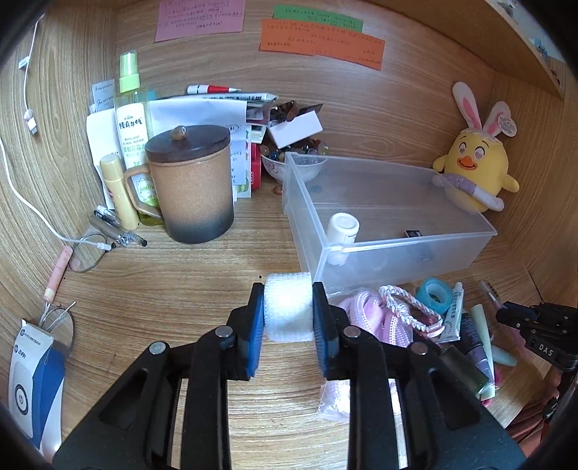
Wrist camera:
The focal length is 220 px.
Operator: Estimate the camera's range to the small bottle at x=341, y=231.
Robot: 198 millimetres
Operator: Could you check which is nearer to the camera, the white gauze roll at x=288, y=307 or the spot at x=234, y=158?
Robot: The white gauze roll at x=288, y=307
Operator: If I drew a straight line from the small bottle at x=341, y=231 to the white gauze roll at x=288, y=307, how long would it be?
Robot: 111 millimetres
